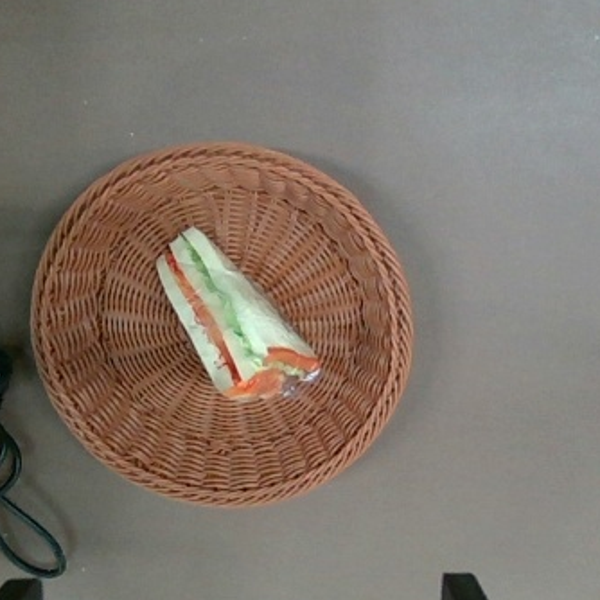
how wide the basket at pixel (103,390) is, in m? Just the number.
0.297
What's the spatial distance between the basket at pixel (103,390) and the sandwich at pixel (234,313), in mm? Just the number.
163
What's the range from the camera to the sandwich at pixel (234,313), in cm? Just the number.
49.6
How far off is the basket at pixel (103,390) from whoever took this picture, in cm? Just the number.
58.1
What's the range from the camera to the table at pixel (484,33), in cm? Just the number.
53.9
